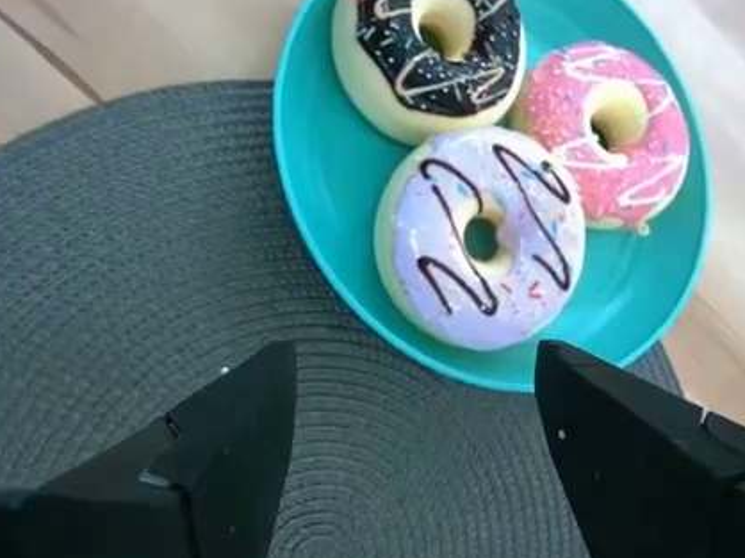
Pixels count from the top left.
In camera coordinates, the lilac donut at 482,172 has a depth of 21.0 cm.
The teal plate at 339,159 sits 14.4 cm from the gripper's fingertips.
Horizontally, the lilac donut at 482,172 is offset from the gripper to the right.
